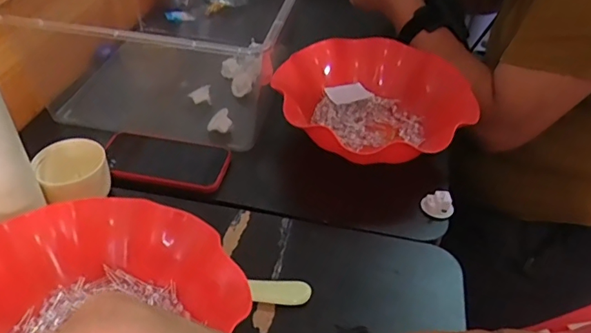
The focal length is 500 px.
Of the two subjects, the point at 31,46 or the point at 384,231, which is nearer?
the point at 384,231

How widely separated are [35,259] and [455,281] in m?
0.358

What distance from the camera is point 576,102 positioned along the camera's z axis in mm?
621

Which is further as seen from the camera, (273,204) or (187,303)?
(273,204)

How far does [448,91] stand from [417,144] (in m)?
0.079

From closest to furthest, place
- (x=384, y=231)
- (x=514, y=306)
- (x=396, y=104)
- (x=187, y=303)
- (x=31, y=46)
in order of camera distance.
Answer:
(x=187, y=303) → (x=384, y=231) → (x=31, y=46) → (x=396, y=104) → (x=514, y=306)

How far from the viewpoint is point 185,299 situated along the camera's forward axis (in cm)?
40.6

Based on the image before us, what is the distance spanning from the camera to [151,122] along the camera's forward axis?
24.81 inches

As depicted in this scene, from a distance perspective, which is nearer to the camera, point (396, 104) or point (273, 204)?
point (273, 204)

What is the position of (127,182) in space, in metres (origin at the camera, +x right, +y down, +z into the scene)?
(-0.178, 0.017, 0.526)

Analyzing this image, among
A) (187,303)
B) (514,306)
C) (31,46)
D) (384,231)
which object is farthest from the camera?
(514,306)

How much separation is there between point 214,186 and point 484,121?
34.6 cm

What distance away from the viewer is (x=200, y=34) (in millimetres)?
855

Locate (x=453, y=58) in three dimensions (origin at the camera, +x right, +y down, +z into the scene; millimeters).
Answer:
(194, -133, 611)

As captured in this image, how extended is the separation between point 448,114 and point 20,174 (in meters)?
0.447

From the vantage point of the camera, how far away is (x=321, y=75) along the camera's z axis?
0.633 m

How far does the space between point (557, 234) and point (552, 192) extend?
60 mm

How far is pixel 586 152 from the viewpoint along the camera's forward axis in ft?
2.106

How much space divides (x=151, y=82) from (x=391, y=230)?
1.151 ft

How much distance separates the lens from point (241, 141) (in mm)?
587

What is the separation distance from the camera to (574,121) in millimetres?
639

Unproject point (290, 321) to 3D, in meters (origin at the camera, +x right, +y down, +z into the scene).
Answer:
(-0.005, 0.131, 0.421)

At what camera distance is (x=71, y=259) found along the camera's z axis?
0.423 m
